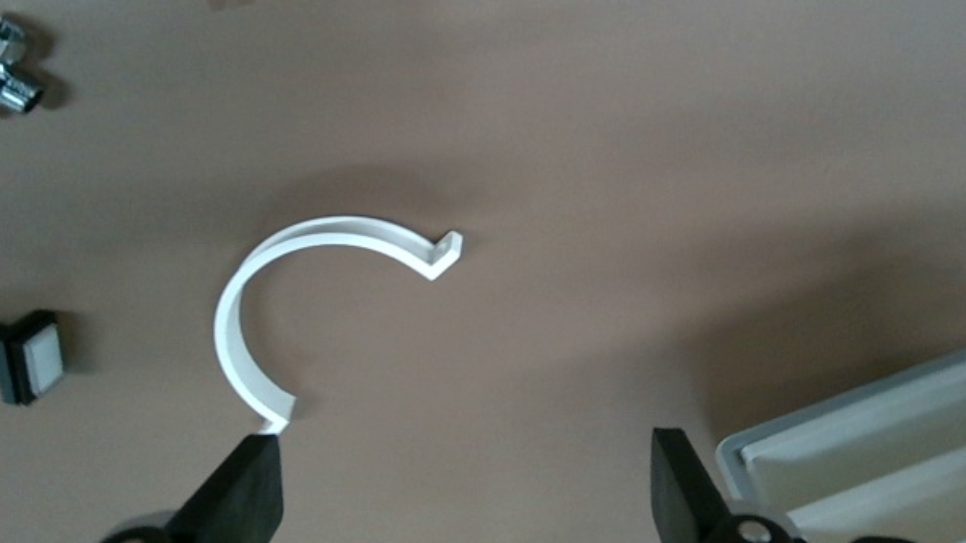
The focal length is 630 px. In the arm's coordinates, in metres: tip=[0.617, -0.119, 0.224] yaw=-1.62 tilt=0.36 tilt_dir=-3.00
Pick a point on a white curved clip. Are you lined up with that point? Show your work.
White curved clip: pixel (430, 259)
Where the gripper would land: (461, 146)
Error right in the picture ≈ -0.023 m
Error up in the picture ≈ -0.066 m
Picture right, in the arm's axes = (cos(yaw), sin(yaw)) = (cos(-1.62), sin(-1.62)) = (-0.049, -0.999)
Picture up, in the arm's axes = (-sin(yaw), cos(yaw)) = (0.999, -0.049)
Move = error right × picture right + error up × picture up = -0.023 × (-0.049, -0.999) + (-0.066) × (0.999, -0.049) = (-0.065, 0.026) m
Target = tip + move = (0.617, -0.119) + (-0.065, 0.026) = (0.552, -0.093) m
Length of the move = √((-0.065)² + 0.026²) = 0.070 m
Lined up (within 0.02 m)? 0.070 ≥ 0.02, so no
